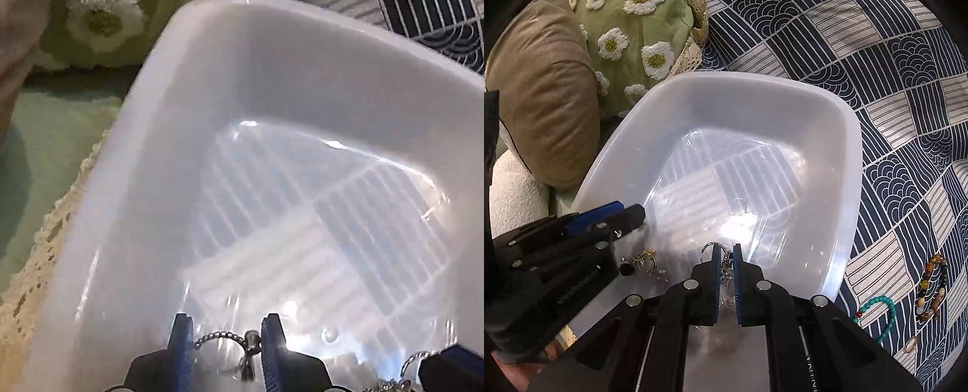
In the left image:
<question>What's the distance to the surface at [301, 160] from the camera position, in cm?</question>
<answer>Its depth is about 21.2 centimetres.</answer>
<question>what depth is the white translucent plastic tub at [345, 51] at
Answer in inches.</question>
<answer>7.2 inches, roughly.</answer>
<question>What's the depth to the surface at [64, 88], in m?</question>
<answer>Approximately 0.215 metres.</answer>
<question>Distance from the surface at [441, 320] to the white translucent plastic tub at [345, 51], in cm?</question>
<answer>I get 15.4 centimetres.</answer>
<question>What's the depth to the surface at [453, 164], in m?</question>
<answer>Roughly 0.213 metres.</answer>
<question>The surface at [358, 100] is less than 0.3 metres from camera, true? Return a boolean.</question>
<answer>true</answer>
